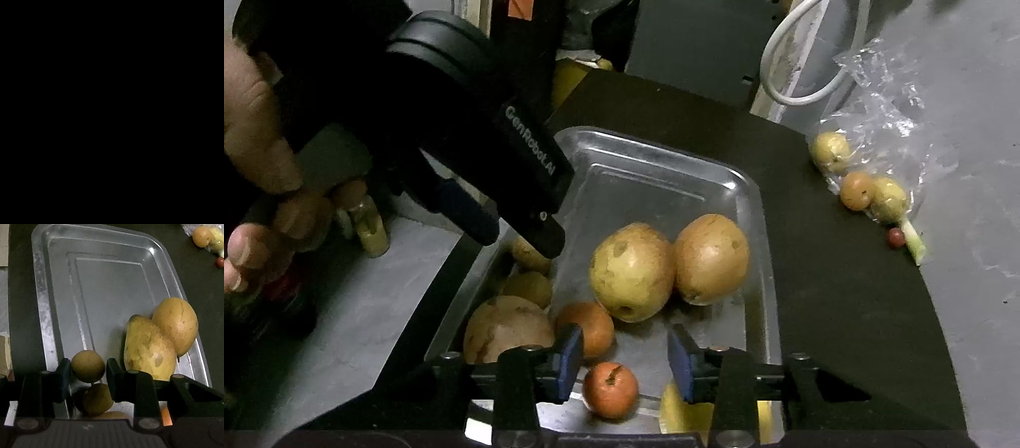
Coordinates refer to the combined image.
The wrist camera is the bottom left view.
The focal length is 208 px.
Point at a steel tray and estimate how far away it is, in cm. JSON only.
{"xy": [42, 276], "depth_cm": 20.3}
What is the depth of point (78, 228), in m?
0.256
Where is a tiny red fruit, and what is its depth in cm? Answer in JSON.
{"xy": [220, 261], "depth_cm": 39.7}
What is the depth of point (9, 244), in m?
0.222
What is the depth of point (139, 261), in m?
0.292
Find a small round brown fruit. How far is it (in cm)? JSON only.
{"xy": [87, 366], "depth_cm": 16.0}
